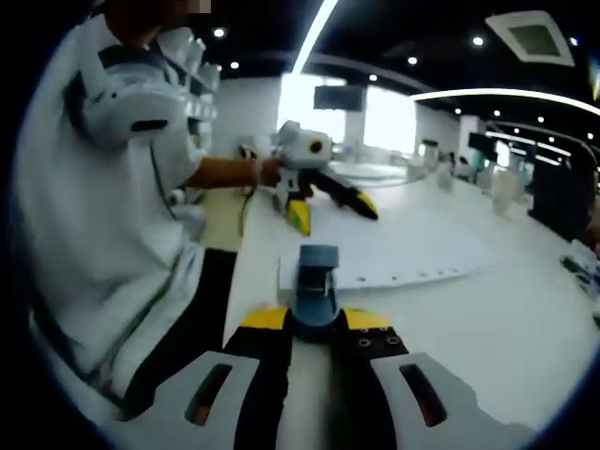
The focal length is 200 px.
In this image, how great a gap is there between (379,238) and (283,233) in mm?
116

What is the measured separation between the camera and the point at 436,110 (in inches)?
174.40

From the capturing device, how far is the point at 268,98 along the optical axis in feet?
12.920

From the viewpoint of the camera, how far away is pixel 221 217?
82.69 inches

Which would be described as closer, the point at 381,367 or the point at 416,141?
the point at 381,367

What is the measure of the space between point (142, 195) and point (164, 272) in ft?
0.426

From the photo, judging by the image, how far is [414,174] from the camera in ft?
2.530

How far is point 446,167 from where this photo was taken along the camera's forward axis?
0.561 metres

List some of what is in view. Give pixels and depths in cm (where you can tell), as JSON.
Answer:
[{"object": "paper", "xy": [402, 253], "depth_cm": 20.1}, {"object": "blue punch", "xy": [317, 291], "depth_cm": 11.6}, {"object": "table", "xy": [487, 327]}]

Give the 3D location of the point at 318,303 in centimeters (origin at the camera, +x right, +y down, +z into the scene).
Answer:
(0.4, 5.0, 11.0)

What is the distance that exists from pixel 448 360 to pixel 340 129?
192.29 inches

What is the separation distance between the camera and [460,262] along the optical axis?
17.9 centimetres

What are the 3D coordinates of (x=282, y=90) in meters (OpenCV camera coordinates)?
(-0.681, -2.970, 3.916)

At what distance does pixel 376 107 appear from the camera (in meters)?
4.322

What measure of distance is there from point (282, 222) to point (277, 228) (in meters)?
0.019

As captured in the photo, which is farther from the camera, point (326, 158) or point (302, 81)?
point (302, 81)

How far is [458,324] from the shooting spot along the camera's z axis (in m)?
0.102

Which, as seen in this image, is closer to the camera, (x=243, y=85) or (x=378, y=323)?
(x=378, y=323)
